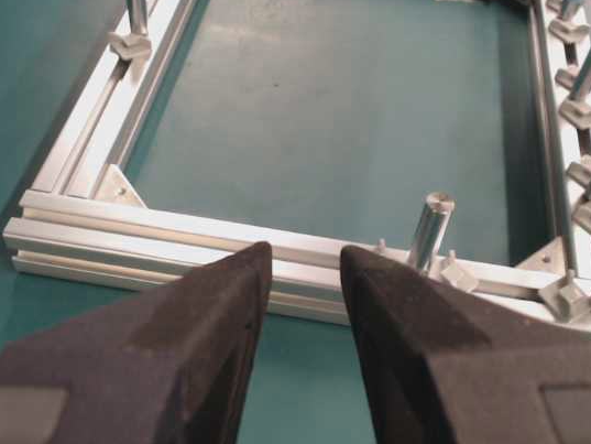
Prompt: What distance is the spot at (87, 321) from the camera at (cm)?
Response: I'd estimate 9.0 centimeters.

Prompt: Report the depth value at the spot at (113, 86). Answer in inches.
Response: 16.6 inches.

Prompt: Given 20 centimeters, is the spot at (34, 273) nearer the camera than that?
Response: no

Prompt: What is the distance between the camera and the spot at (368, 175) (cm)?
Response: Looks like 41.7 centimeters.

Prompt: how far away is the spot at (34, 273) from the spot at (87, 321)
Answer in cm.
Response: ~28.4 centimeters

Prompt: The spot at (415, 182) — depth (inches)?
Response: 16.4 inches, roughly.

